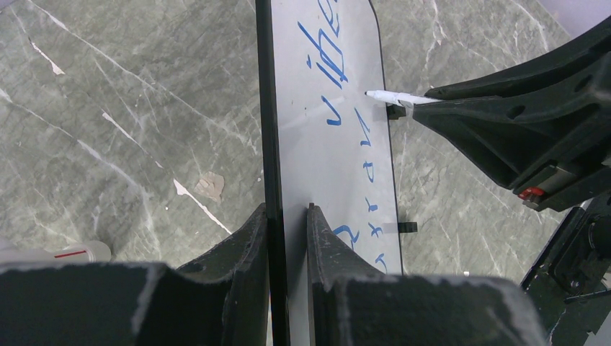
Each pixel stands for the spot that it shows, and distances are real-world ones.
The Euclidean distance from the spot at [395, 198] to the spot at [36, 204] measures 406 mm.
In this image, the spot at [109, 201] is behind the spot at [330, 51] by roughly 138 mm.
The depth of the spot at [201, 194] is 366 mm.
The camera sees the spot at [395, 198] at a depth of 386 mm.
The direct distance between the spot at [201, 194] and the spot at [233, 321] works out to 336 mm.
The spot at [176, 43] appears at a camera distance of 383 mm.
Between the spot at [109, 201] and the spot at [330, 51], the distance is 295 mm.
